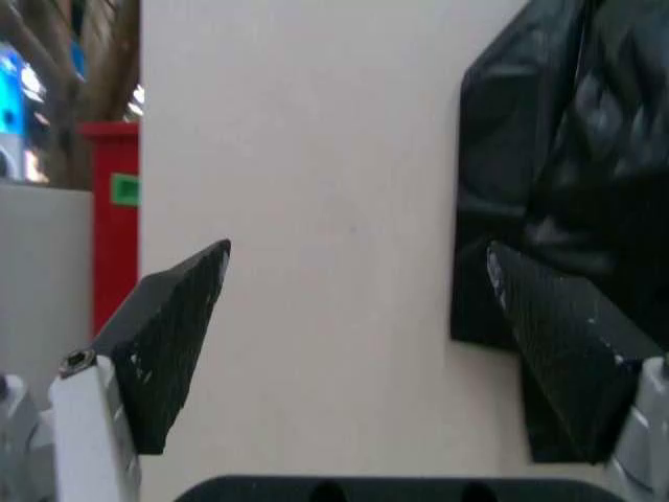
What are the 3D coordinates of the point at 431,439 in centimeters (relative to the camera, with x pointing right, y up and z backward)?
(13.1, -18.3, -44.5)

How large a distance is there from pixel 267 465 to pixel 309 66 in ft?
1.27

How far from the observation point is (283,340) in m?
0.44

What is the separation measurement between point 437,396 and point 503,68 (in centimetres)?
30.6

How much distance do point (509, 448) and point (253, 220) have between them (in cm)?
39.8

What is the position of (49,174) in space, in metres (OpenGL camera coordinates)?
(-0.604, 0.128, -0.726)

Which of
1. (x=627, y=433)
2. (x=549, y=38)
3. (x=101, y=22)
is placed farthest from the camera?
(x=101, y=22)

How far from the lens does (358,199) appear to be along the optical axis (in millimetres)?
421

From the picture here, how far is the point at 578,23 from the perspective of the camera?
362mm

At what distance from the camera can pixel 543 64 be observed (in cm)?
36.8

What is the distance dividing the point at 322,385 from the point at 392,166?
8.90 inches

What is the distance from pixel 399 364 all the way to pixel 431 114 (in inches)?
9.30

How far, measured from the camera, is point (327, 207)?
1.384 feet

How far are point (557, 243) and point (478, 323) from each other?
4.19 inches

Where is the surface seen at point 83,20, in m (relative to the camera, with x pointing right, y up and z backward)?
(-0.541, 0.382, -0.738)

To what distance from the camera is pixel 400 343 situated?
43.5 cm

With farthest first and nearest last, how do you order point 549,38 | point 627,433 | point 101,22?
point 101,22
point 549,38
point 627,433

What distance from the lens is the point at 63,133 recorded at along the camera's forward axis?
71.8 cm

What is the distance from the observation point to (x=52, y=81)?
0.70 meters

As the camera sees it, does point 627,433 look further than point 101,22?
No

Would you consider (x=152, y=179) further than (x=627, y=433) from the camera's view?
Yes

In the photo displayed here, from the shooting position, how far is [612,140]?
35.3 cm
